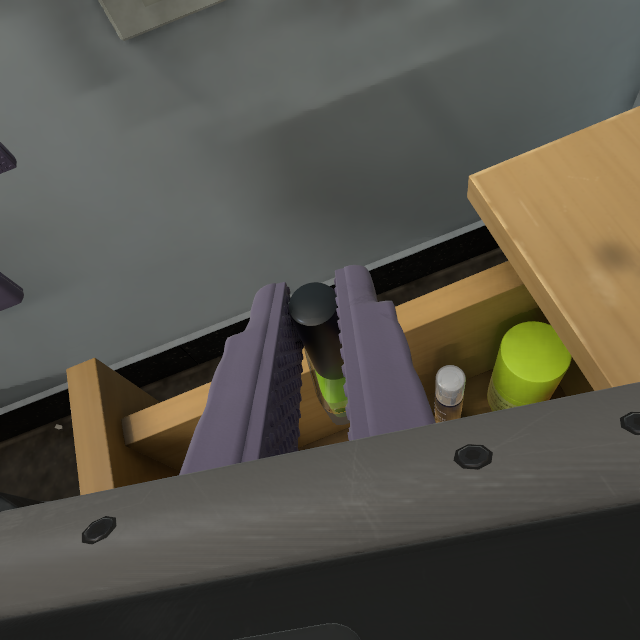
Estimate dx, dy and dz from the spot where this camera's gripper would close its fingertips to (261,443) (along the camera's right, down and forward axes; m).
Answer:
(-0.010, 0.028, -0.085)

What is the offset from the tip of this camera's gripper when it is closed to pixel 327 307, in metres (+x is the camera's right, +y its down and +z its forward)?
(0.003, 0.001, -0.021)

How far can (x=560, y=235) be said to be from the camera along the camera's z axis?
0.25m

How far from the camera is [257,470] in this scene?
2.94 inches

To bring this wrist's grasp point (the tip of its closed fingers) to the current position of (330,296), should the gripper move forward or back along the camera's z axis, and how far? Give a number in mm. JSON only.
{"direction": "back", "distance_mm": 19}

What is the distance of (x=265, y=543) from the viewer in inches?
2.45

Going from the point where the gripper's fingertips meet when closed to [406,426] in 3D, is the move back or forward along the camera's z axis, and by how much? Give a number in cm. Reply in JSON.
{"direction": "back", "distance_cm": 9.3}

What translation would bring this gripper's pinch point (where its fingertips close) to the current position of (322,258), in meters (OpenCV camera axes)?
(0.005, -0.099, 0.707)

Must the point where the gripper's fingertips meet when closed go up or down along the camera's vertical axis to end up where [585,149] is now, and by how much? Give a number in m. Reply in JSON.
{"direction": "up", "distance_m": 0.083}

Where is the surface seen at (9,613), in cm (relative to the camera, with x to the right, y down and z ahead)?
(-3.7, 3.5, 6.3)

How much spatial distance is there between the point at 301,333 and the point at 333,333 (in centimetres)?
1.0

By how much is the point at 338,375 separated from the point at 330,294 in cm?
4.4

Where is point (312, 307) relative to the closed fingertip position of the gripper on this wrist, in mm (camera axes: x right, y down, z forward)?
(-2, 1, -20)

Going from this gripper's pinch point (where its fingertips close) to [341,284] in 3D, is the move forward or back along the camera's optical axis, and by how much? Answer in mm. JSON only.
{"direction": "back", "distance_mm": 20}

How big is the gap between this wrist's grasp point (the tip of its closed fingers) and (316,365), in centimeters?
2.3

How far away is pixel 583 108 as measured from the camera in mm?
786

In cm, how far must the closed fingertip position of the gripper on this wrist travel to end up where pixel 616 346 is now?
13.4

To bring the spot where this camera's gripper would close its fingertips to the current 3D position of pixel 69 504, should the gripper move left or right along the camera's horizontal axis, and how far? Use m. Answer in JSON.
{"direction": "left", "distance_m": 0.036}

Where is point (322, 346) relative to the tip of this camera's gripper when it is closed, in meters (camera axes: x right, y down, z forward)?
(0.001, 0.013, -0.010)
